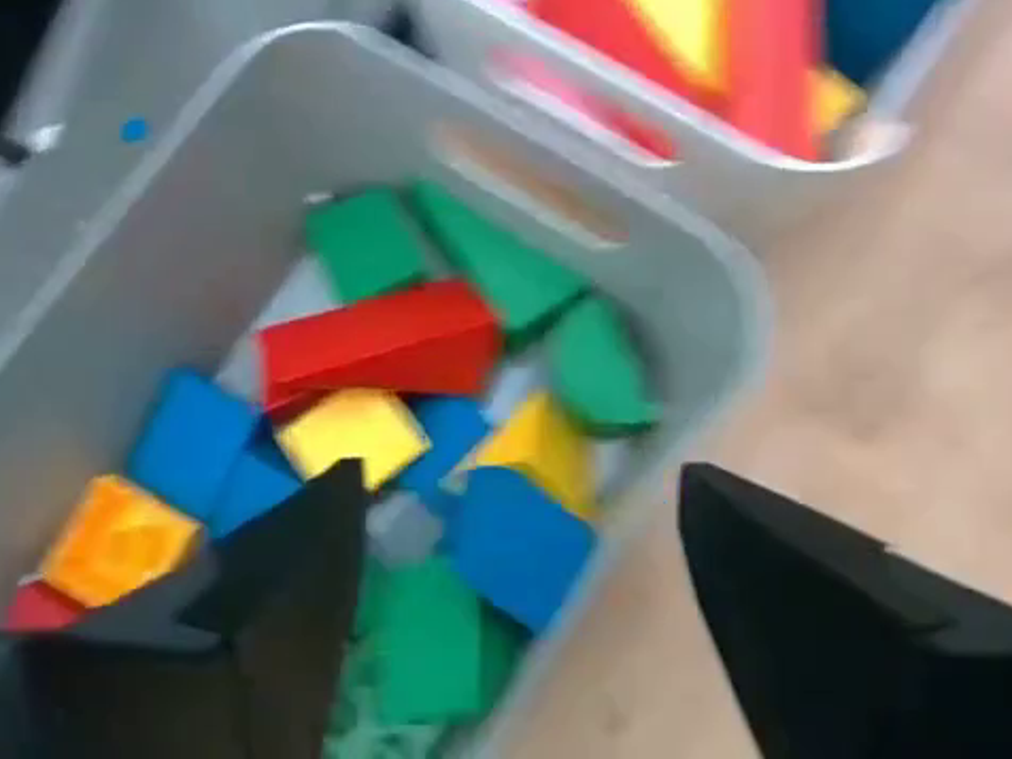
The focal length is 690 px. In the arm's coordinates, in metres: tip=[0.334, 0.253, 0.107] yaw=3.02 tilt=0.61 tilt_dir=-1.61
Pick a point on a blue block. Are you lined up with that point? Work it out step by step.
Blue block: pixel (519, 551)
Spot straight below the gripper: (522, 525)
Error right in the image ~ 0.000 m
Error up in the image ~ -0.006 m
Image right, in the arm's axes = (cos(yaw), sin(yaw)) = (cos(3.02), sin(3.02)) = (-0.993, 0.121)
Image up, in the arm's axes = (-sin(yaw), cos(yaw)) = (-0.121, -0.993)
Move = error right * image right + error up * image up = 0.000 * (-0.993, 0.121) + (-0.006) * (-0.121, -0.993) = (0.001, 0.006) m
Target = tip + move = (0.334, 0.253) + (0.001, 0.006) = (0.335, 0.259) m
Length of the move = sqrt(0.001**2 + 0.006**2) = 0.006 m
Lined up (within 0.02 m)? 0.006 < 0.02, so yes
